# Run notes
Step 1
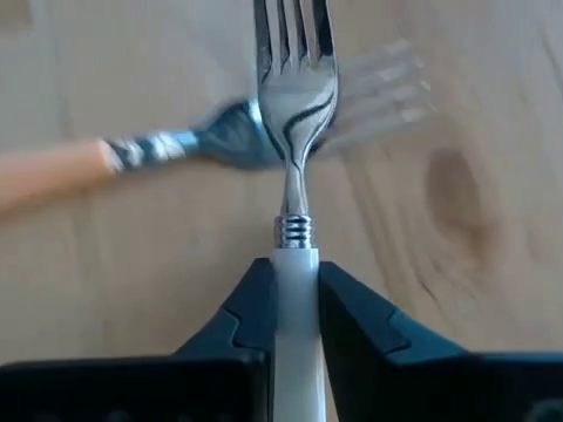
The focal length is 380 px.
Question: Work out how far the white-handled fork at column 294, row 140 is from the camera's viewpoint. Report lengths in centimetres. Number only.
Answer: 10.8

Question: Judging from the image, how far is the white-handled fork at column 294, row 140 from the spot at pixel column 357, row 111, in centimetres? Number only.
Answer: 2.2

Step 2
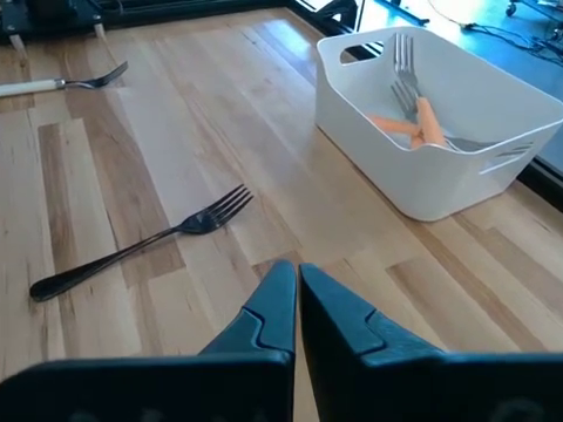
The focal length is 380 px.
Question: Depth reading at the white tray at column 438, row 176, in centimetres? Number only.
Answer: 28.5

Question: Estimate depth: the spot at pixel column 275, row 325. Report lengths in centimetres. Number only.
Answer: 6.7

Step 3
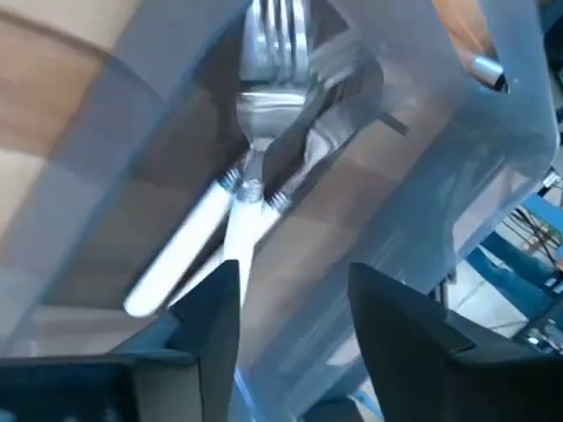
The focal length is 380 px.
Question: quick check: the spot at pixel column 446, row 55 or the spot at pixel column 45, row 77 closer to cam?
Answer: spot at pixel column 45, row 77

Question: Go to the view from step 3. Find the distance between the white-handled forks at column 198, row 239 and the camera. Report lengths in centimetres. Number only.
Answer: 18.2

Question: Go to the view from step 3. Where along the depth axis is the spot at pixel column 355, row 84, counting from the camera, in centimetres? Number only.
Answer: 18.6

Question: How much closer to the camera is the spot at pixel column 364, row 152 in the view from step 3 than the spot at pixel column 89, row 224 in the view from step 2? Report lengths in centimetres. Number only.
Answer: 7.8

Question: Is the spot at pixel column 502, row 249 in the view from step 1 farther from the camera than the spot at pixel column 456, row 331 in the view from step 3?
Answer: Yes.

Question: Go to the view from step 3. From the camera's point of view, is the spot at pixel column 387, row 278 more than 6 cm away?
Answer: Yes.

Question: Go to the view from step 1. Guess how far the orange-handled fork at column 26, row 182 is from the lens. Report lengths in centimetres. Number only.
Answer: 9.9

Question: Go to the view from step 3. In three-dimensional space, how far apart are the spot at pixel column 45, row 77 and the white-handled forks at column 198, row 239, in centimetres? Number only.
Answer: 9.3

